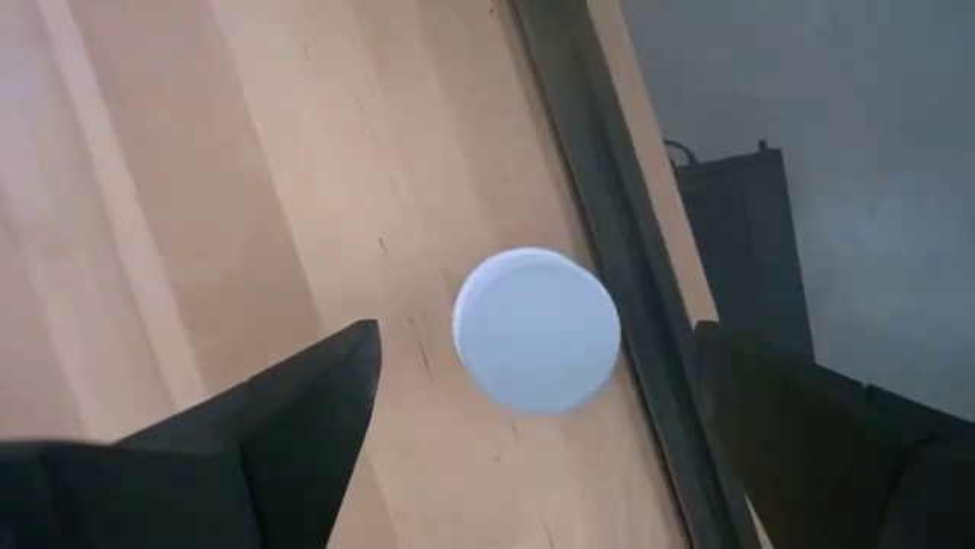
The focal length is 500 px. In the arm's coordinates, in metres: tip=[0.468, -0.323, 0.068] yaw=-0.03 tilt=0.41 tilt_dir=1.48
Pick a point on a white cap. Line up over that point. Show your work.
White cap: pixel (537, 331)
Spot straight below the gripper: (536, 358)
Error right in the image: about 0.000 m
Error up in the image: about 0.006 m
Image right, in the arm's axes = (cos(yaw), sin(yaw)) = (cos(-0.03), sin(-0.03)) = (1.000, -0.030)
Image up, in the arm's axes = (-sin(yaw), cos(yaw)) = (0.030, 1.000)
Move = error right * image right + error up * image up = 0.000 * (1.000, -0.030) + 0.006 * (0.030, 1.000) = (0.000, 0.006) m
Goal = tip + move = (0.468, -0.323) + (0.000, 0.006) = (0.468, -0.317) m
Distance to move = sqrt(0.000^2 + 0.006^2) = 0.006 m
Lined up already (within 0.02 m)? 0.006 < 0.02, so yes
